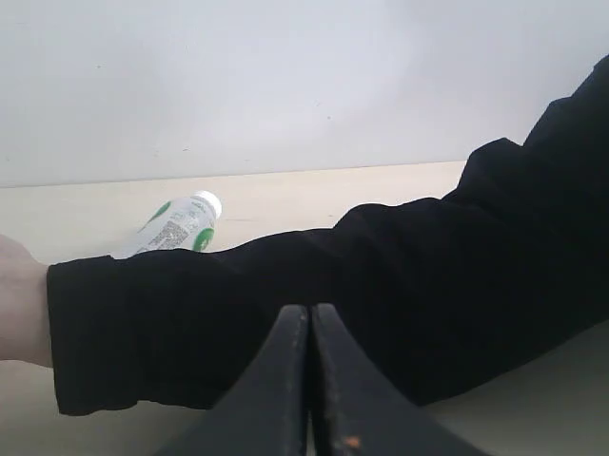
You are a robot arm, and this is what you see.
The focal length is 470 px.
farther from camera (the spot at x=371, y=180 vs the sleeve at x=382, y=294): the spot at x=371, y=180
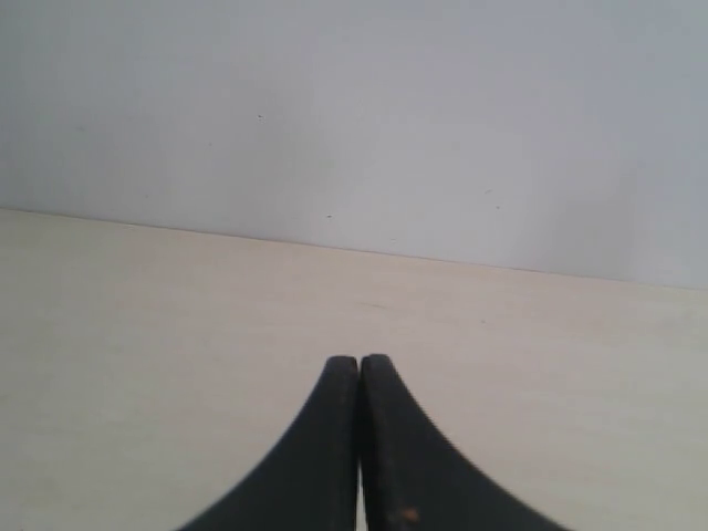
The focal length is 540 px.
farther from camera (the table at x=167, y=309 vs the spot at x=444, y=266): the spot at x=444, y=266
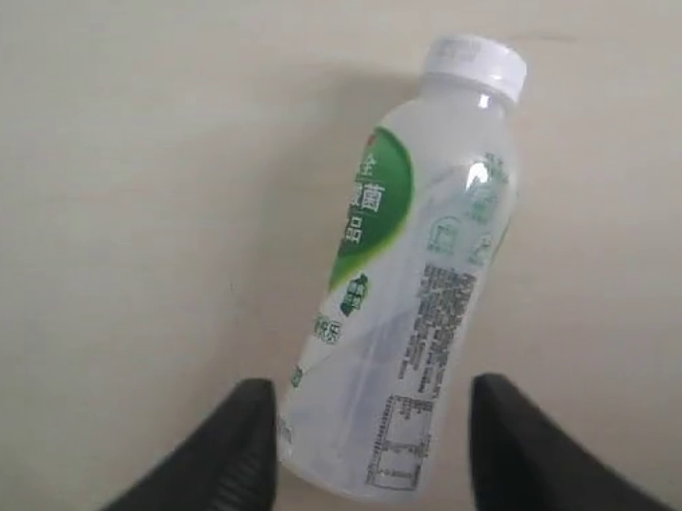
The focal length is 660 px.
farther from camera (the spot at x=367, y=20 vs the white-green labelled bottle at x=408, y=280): the spot at x=367, y=20
